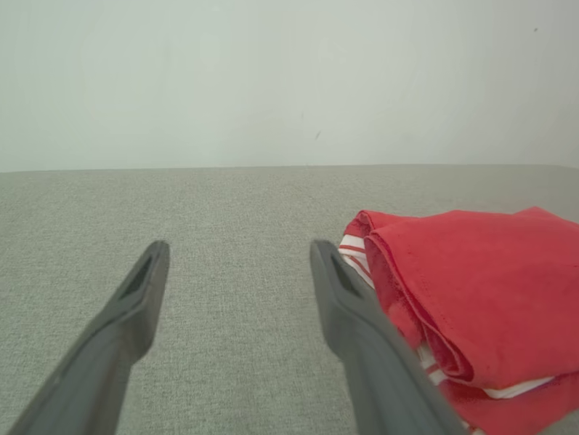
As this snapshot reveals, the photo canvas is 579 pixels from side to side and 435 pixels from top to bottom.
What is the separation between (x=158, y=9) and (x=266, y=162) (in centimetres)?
30.2

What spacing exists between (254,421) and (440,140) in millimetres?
684

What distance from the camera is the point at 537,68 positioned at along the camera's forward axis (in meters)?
0.712

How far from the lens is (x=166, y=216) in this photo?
1.096ft

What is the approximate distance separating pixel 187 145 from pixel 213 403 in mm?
510

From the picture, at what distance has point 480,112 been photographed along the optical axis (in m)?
0.729

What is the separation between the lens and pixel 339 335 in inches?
3.55

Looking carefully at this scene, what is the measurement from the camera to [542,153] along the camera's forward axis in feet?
2.654

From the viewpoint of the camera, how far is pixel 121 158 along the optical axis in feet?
1.969

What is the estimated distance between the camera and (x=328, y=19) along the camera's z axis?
58.4 cm

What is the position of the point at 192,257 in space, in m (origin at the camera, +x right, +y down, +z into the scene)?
(-0.081, 0.033, 0.283)

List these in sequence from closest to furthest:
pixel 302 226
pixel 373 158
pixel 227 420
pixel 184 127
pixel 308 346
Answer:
pixel 227 420, pixel 308 346, pixel 302 226, pixel 184 127, pixel 373 158

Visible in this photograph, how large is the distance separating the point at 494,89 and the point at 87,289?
76.0cm

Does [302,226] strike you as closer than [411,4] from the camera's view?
Yes

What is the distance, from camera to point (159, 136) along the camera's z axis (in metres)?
0.600

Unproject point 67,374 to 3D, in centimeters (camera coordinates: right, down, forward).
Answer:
(-4.1, 3.0, 5.8)

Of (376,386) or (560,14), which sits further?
(560,14)

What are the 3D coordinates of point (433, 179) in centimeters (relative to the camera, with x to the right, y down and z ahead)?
(18.5, -4.9, 49.6)

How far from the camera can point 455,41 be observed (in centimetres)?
65.3

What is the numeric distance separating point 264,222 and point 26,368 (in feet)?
0.736

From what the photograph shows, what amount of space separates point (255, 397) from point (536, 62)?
0.786m

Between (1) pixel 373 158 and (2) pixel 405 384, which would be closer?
(2) pixel 405 384

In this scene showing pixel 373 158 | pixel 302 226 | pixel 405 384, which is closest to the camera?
pixel 405 384
